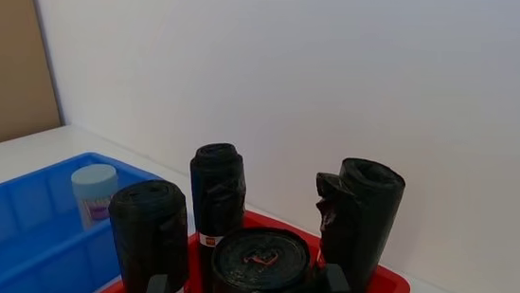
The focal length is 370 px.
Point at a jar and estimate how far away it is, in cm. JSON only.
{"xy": [94, 193], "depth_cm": 41.1}
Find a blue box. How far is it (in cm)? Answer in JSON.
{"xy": [2, 260], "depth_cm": 42.2}
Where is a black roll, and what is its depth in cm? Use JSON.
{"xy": [262, 288], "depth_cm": 15.6}
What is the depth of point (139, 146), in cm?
67.6
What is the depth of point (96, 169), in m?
0.433
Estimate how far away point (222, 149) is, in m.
0.289
